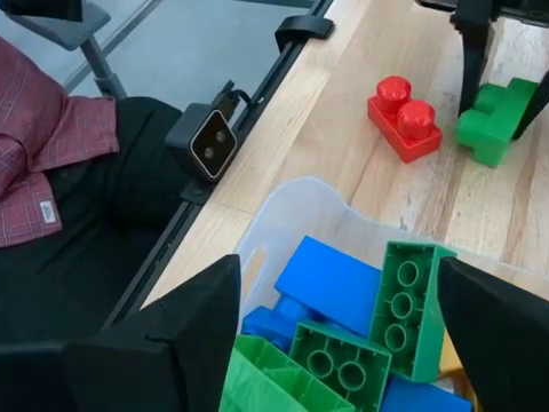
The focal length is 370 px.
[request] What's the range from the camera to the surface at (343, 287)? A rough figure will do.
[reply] 21 cm.
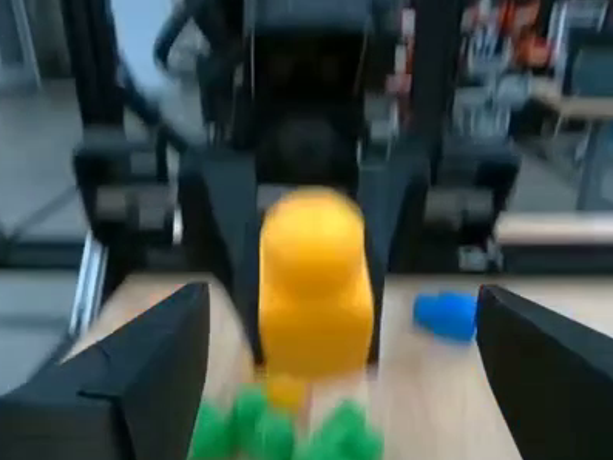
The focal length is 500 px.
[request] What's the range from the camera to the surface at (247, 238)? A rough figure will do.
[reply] 17 cm.
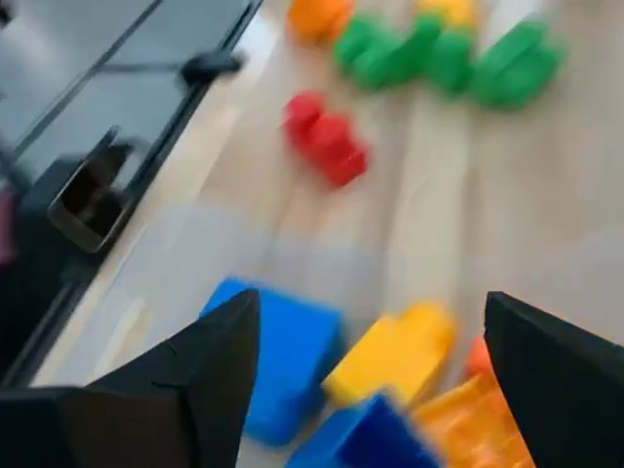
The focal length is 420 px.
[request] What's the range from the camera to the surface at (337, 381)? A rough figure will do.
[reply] 17 cm.
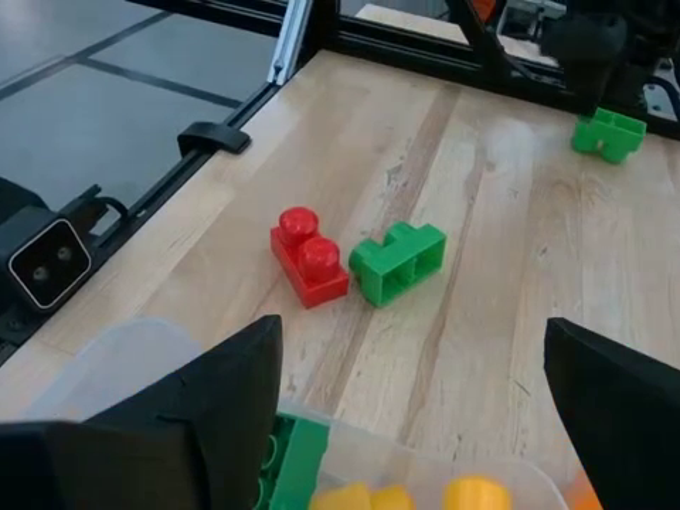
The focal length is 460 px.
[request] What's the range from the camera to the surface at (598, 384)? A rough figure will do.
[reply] 8 cm.
